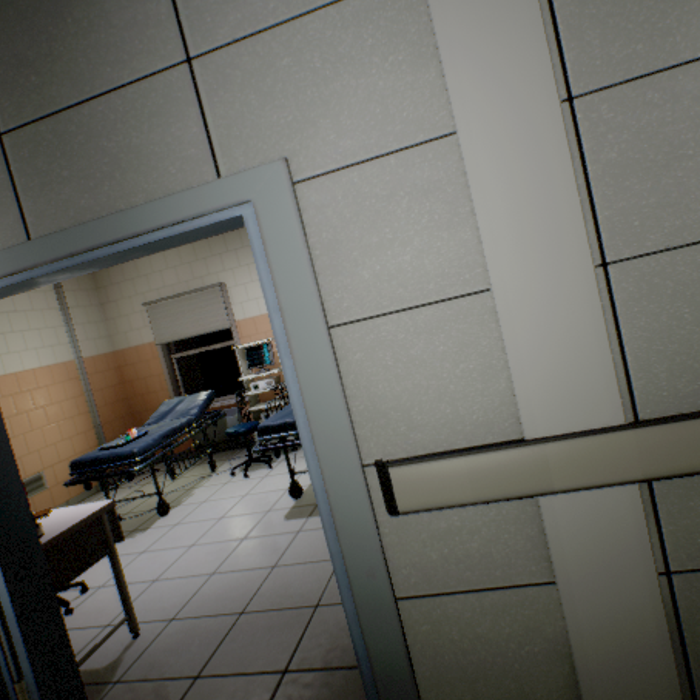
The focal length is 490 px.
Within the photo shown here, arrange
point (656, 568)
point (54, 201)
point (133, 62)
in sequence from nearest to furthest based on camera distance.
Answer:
1. point (656, 568)
2. point (133, 62)
3. point (54, 201)

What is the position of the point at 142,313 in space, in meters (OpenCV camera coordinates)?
(-3.13, -0.56, 7.61)

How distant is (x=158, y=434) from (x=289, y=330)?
4287 millimetres

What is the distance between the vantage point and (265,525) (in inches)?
172

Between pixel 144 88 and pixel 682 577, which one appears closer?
pixel 682 577

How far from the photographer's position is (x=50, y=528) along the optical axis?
9.52ft

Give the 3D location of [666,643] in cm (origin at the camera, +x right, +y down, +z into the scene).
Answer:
(98, 90, 150)

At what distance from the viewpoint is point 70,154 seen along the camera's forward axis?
1813mm

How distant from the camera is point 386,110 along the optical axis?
1.51 meters

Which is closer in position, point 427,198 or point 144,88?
point 427,198

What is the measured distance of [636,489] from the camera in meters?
1.46

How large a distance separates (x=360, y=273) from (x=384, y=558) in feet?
3.20

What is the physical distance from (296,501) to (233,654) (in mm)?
2012

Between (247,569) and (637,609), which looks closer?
(637,609)

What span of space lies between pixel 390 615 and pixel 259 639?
4.69 feet

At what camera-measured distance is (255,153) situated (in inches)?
64.5

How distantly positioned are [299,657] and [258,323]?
5102 millimetres

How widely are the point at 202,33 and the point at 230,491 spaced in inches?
189

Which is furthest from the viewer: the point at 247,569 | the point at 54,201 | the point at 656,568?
the point at 247,569

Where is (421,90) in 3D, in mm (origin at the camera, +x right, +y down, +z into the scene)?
(221, -795, 1477)

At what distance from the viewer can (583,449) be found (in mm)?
1462

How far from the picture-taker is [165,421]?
628cm

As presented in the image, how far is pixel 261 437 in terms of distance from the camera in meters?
4.49
